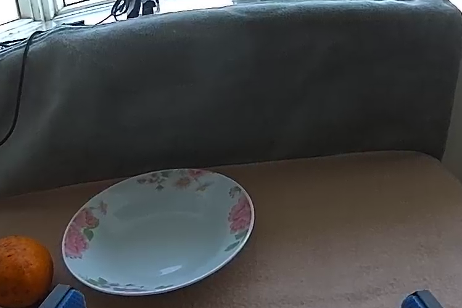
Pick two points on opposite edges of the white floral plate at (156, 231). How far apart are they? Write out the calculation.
True span ≈ 17.7 cm
Opposite edges: (63, 256), (253, 208)
Span in pixels = √((253 - 63)² + (256 - 208)²) = 196 px
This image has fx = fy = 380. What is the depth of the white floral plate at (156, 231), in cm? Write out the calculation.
Distance = focal length × true span / span in pixels = 380 × 17.7 / 196 = 34.3 cm
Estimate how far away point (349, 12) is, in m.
0.35
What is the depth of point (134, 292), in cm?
26.2
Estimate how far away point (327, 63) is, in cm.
37.7
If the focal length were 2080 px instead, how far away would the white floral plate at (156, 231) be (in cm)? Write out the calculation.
Distance = focal length × true span / span in pixels = 2080 × 17.7 / 196 = 187.8 cm
